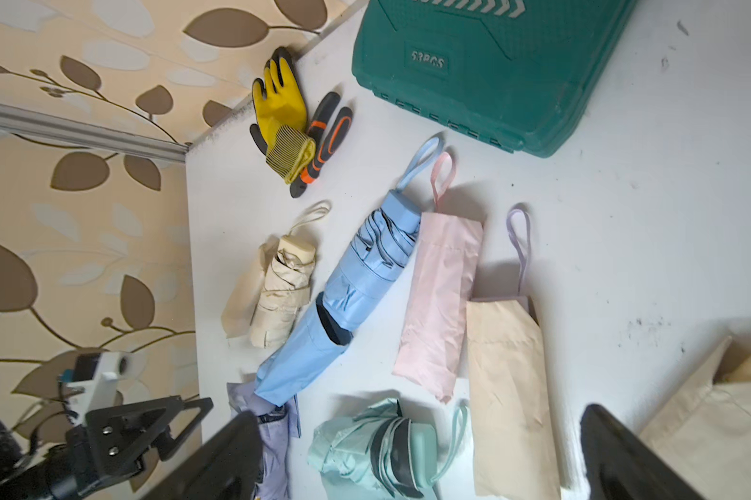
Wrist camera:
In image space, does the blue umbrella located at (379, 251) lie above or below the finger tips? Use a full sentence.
The blue umbrella located at (379, 251) appears above the finger tips in the photo.

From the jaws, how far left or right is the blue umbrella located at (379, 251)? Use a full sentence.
The lateral move that lines the hand up with the blue umbrella located at (379, 251) is 0.037 m to the left.

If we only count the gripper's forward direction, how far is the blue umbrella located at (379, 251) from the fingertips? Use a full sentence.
For the fingertips to be even with the blue umbrella located at (379, 251), the arm must advance 0.254 m.

